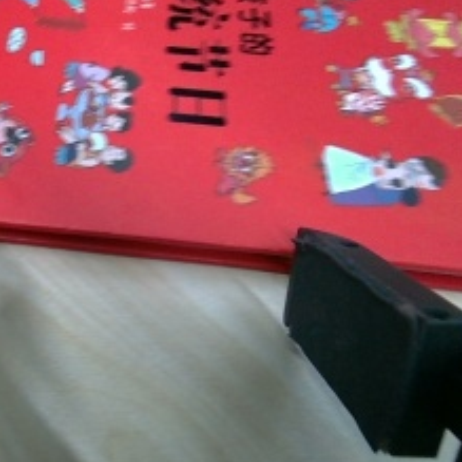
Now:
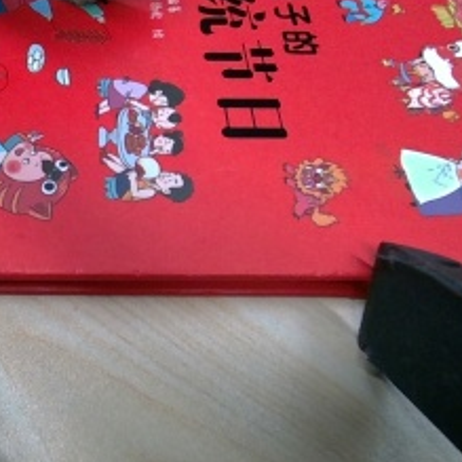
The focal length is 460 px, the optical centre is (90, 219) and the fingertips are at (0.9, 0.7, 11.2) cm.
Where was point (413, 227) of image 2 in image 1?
[322, 212]
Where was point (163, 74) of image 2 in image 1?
[126, 62]
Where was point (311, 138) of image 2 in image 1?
[247, 128]
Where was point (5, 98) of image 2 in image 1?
out of view
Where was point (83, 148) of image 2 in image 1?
[43, 120]
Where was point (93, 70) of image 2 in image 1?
[65, 54]
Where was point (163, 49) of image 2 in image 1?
[130, 40]
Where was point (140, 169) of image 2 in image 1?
[89, 142]
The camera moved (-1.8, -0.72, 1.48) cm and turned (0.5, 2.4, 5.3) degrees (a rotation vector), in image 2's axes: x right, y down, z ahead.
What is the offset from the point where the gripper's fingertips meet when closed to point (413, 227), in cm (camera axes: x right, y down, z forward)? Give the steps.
In image 1: (322, 212)
Lens distortion: small
Without the rotation = (322, 212) rotated by (-0.5, -2.4, -5.3) degrees = (297, 196)
Disparity in x = 297 − 413 = -116 px
Pixels from centre = 297 − 90 = 207 px
Depth = (focal length × move right − pixels from centre × move ahead) ÷ disparity = (460 × (-1.8) − 207 × 1.48) ÷ (-116) = (-828 − 306.36) ÷ (-116) = -1134.36 ÷ (-116) = 9.8 cm
Right of the camera = (x − centre x) × depth ÷ focal length = (413 − 90) × 9.8 ÷ 460 = 6.9 cm
Down from the camera = (y − centre y) × depth ÷ focal length = (227 − 219) × 9.8 ÷ 460 = 0.2 cm
Offset = (right, down, depth) − fingertips = (6.9, 0.2, 9.8) − (0.9, 0.7, 11.2) = (6.0, -0.5, -1.4) cm
Is that point where the fingertips would close? no
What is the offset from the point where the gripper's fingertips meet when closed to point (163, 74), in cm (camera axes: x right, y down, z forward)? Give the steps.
In image 1: (126, 62)
Lens distortion: small
Without the rotation = (126, 62) rotated by (-0.5, -2.4, -5.3) degrees = (92, 65)
Disparity in x = 92 − 163 = -71 px
Pixels from centre = 92 − 90 = 2 px
Depth = (focal length × move right − pixels from centre × move ahead) ÷ disparity = (460 × (-1.8) − 2 × 1.48) ÷ (-71) = (-828 − 2.96) ÷ (-71) = -830.96 ÷ (-71) = 11.7 cm
Right of the camera = (x − centre x) × depth ÷ focal length = (163 − 90) × 11.7 ÷ 460 = 1.9 cm
Down from the camera = (y − centre y) × depth ÷ focal length = (74 − 219) × 11.7 ÷ 460 = -3.7 cm
Offset = (right, down, depth) − fingertips = (1.9, -3.7, 11.7) − (0.9, 0.7, 11.2) = (1.0, -4.4, 0.5) cm
Is that point where the fingertips would close? no
